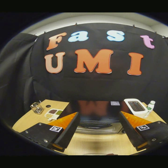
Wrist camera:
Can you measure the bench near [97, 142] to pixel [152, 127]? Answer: 40.1 cm
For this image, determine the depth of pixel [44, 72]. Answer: 96.3 cm
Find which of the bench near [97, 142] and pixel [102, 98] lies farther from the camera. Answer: pixel [102, 98]
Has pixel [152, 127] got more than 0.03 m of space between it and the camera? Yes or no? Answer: yes
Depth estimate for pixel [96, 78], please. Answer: 78.9 cm
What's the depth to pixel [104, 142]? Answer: 29.0 cm
